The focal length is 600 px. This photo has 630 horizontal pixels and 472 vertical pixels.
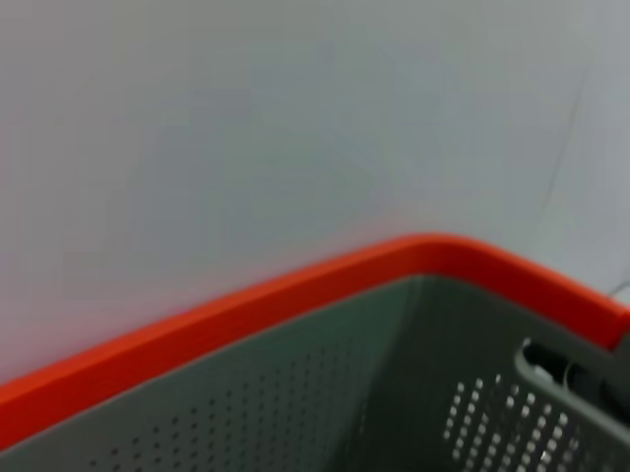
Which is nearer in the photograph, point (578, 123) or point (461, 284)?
point (461, 284)

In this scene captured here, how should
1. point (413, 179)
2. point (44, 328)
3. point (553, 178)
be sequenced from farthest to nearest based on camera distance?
point (553, 178)
point (413, 179)
point (44, 328)

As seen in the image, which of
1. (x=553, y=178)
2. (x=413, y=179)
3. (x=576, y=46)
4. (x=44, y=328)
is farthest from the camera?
(x=553, y=178)

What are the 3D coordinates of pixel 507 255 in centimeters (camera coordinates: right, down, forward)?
(11.3, 0.9, 34.2)

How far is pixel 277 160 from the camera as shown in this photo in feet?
0.88

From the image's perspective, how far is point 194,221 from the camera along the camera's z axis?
0.832 feet

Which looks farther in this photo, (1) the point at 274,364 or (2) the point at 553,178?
(2) the point at 553,178

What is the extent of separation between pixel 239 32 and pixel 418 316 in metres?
0.21

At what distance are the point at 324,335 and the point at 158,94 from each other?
0.17 m

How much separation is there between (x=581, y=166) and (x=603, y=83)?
6.9 centimetres

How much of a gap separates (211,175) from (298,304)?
3.61 inches

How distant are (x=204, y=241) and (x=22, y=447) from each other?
0.355ft

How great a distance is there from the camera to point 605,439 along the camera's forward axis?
12.78 inches

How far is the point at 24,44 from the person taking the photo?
0.597 feet

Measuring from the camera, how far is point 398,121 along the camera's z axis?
0.31m

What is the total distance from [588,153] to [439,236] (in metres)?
0.20

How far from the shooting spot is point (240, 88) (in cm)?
23.7

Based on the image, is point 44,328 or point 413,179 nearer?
point 44,328

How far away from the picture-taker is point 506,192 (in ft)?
1.36

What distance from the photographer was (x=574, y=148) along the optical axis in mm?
451

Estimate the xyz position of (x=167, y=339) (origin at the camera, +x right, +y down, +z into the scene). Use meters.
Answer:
(-0.062, 0.044, 0.263)

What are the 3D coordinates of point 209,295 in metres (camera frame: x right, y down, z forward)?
(-0.046, 0.026, 0.279)

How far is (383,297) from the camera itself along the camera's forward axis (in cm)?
34.8
